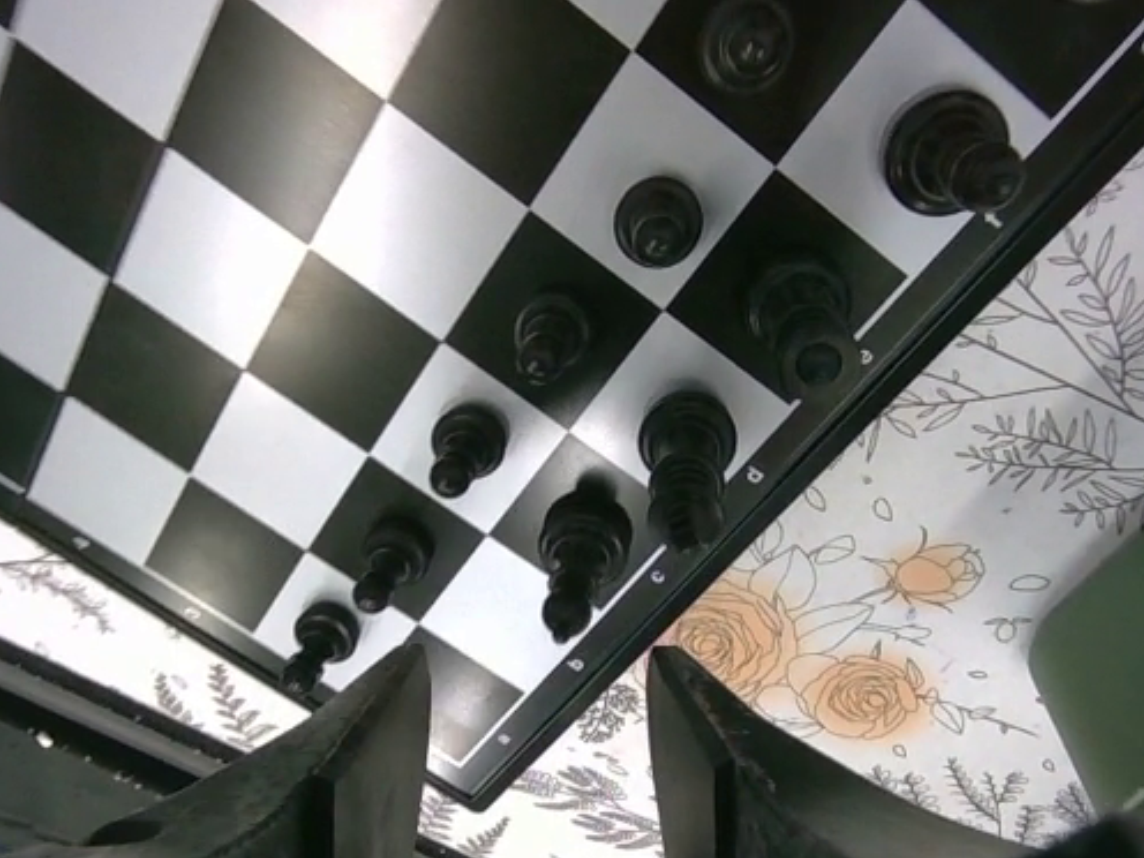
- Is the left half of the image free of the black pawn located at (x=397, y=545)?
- no
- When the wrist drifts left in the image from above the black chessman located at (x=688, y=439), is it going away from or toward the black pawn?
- toward
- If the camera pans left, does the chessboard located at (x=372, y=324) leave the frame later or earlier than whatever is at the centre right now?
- later
